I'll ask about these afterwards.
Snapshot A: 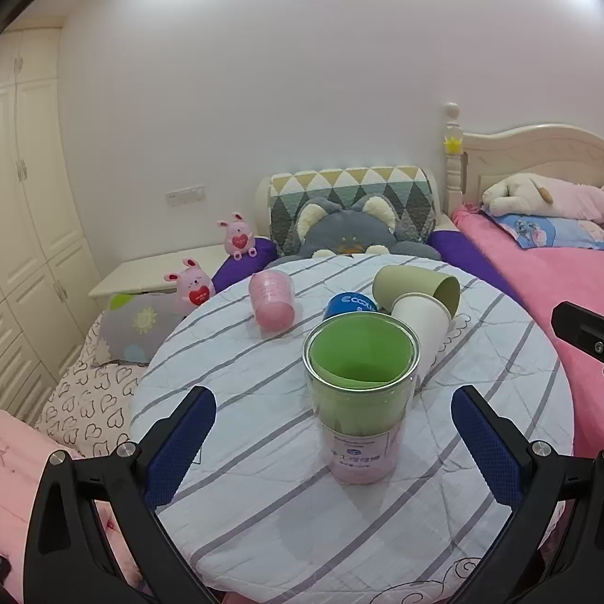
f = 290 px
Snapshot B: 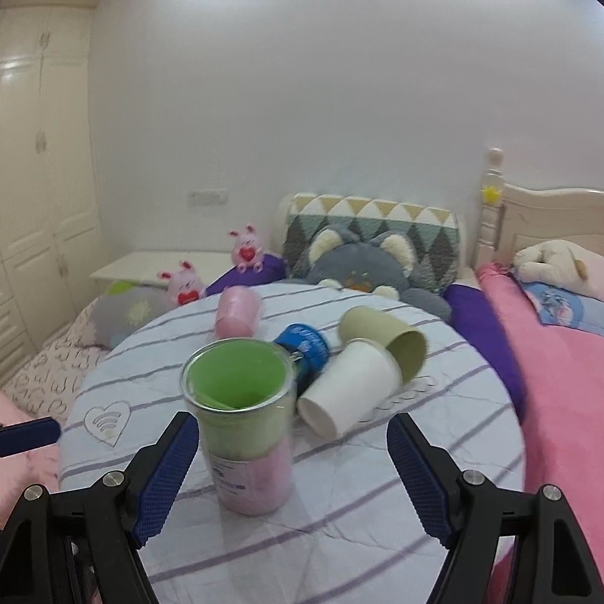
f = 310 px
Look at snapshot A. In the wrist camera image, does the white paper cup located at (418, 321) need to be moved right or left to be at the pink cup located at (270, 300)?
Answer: Left
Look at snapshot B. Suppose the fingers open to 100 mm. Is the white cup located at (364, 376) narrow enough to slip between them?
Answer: Yes
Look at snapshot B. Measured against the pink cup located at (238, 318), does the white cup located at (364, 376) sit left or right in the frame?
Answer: Right
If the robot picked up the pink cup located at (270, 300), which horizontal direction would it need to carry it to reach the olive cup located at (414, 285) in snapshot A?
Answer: Right
